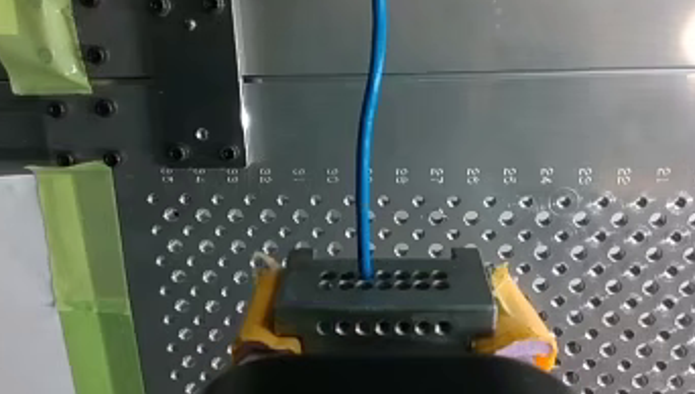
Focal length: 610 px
[request] Estimate the real-world distance between pixel (535, 277) and pixel (277, 147). Answer in centimetres. Just the number.
[reply] 16.7
[request] What is the depth value of pixel (663, 325)? Answer in centimetres. Just the number.
[reply] 34.5
[request] What is the depth value of pixel (655, 98)? Answer in centimetres. Just the number.
[reply] 31.2
[request] Pixel (273, 110) to pixel (206, 171), how far? Answer in centimetres. Just the number.
[reply] 5.6
[request] Say the depth of pixel (242, 37). Answer in centimetres. Just the number.
[reply] 34.0
